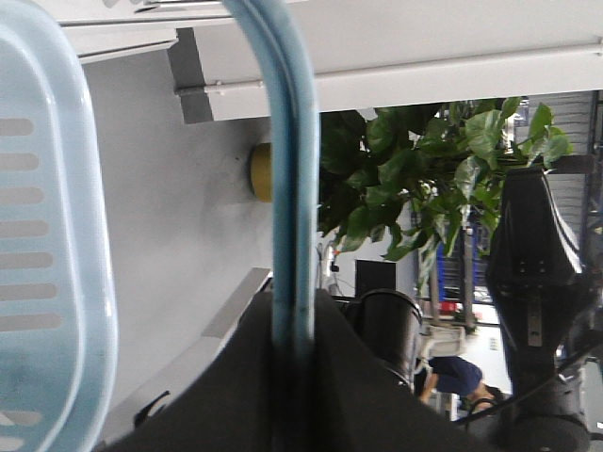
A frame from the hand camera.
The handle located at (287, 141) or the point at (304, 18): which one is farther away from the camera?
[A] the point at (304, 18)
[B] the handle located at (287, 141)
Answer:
[A] the point at (304, 18)
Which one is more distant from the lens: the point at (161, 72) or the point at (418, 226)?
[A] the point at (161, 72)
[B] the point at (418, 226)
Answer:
[B] the point at (418, 226)
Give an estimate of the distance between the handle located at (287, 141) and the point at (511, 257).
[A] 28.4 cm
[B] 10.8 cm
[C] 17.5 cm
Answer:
[A] 28.4 cm
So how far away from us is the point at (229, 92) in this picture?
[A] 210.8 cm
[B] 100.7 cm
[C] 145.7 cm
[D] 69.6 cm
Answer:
[C] 145.7 cm
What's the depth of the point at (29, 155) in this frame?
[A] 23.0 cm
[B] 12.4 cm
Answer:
[A] 23.0 cm
